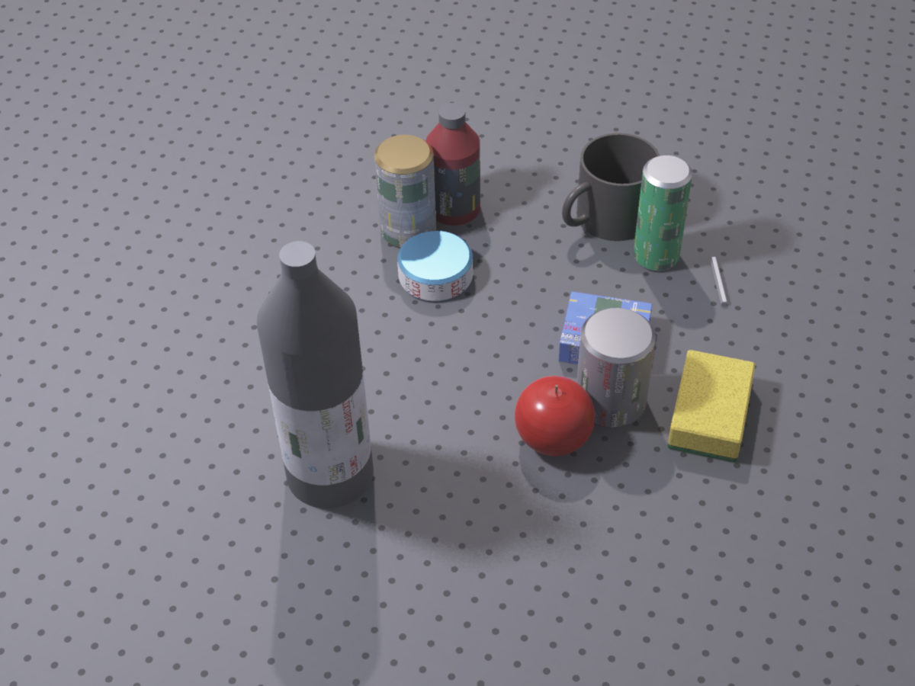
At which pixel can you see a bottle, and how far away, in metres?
(455,167), 1.510 metres

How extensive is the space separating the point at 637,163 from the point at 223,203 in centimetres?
49.9

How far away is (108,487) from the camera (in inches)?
52.60

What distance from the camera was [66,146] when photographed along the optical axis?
1685 mm

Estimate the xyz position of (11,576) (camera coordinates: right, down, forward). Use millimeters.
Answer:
(-425, 223, 1269)

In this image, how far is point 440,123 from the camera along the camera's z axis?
149.2 centimetres

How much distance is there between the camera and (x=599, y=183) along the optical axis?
1.499 metres

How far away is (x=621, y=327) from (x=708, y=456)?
0.528 ft

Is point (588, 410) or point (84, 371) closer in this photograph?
point (588, 410)

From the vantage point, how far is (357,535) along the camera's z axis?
50.93 inches

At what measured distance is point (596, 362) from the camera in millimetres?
1304

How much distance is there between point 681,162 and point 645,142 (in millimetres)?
106

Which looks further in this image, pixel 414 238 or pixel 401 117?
pixel 401 117

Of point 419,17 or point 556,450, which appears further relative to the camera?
point 419,17

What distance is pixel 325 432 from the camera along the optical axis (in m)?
1.224

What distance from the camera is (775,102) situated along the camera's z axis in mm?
1720

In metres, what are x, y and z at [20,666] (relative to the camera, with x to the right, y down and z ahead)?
(-0.396, 0.294, 1.207)

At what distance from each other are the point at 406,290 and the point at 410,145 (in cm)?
16.2
